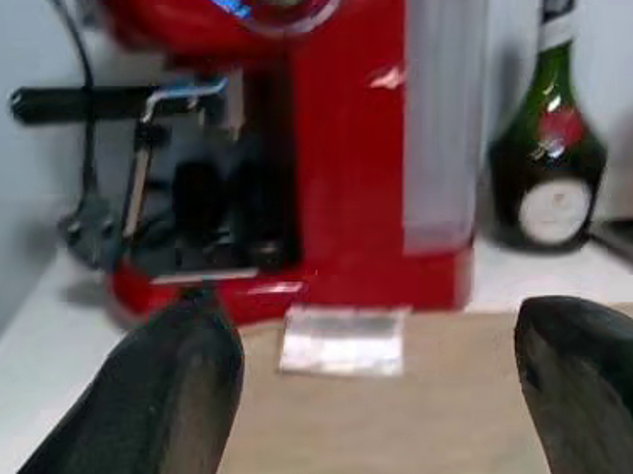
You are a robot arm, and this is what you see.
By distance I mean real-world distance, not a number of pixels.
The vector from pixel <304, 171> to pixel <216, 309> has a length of 0.34 metres.
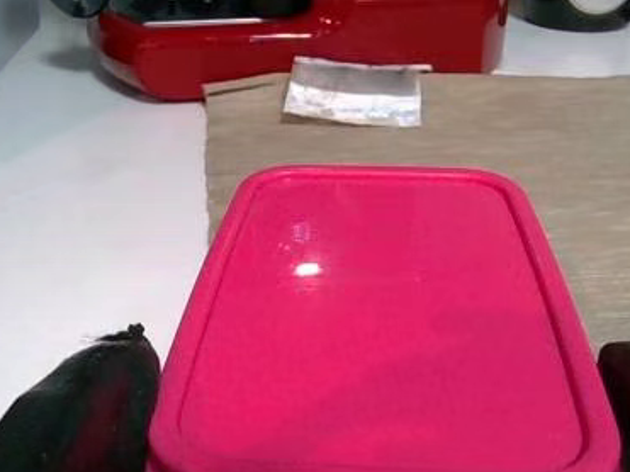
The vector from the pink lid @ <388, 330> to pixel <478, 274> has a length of 0.02 metres.
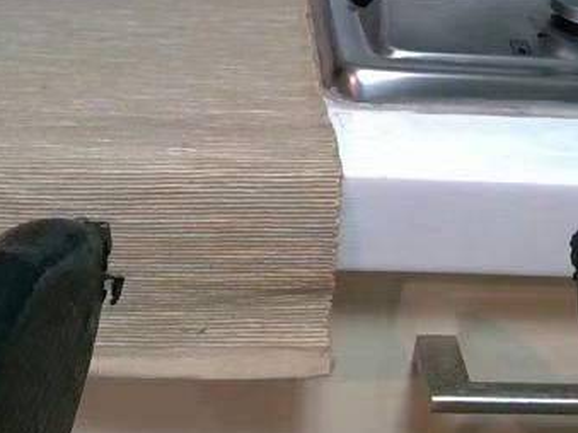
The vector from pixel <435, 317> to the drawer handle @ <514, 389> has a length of 0.04 metres.
